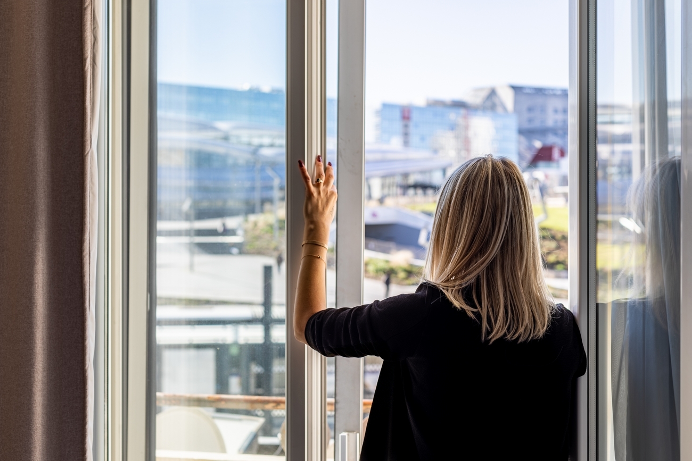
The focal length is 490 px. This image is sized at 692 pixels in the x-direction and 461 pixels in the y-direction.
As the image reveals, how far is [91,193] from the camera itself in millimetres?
1092

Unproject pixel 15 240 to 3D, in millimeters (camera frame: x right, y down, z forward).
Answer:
(-735, 21, 1081)

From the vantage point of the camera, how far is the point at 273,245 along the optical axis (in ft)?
3.95

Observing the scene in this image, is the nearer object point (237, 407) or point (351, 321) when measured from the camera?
point (351, 321)

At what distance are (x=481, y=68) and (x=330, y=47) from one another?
965 millimetres

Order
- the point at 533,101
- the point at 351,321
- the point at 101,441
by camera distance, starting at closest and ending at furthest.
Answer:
1. the point at 351,321
2. the point at 101,441
3. the point at 533,101

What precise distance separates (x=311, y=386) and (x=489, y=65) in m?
1.40

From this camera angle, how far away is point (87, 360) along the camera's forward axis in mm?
1084

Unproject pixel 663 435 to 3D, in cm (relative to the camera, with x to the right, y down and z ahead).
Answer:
(63, 40, 96)

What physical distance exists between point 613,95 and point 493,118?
1305mm

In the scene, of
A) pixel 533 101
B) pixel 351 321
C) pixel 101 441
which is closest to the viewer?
pixel 351 321

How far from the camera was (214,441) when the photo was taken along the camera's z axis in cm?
125

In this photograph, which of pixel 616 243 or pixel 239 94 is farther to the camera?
pixel 239 94

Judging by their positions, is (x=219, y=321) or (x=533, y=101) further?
(x=533, y=101)

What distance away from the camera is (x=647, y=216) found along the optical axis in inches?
38.0

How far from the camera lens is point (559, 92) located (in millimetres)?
2162

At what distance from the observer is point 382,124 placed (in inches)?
83.7

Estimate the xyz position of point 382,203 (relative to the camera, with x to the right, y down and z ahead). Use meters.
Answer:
(0.18, -0.13, 2.31)

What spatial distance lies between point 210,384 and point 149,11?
0.96 meters

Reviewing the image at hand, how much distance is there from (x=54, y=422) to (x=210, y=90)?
33.6 inches

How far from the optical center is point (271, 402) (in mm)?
1219

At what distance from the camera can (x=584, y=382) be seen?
105 cm

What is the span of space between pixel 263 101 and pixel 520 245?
69 cm
